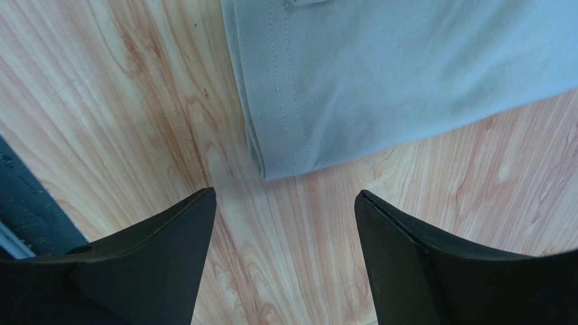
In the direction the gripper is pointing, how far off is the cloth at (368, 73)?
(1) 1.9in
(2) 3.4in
(1)
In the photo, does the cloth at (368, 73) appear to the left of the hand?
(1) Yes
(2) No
(2)
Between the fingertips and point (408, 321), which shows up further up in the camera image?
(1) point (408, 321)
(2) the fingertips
(2)
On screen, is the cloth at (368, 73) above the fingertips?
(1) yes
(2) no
(1)
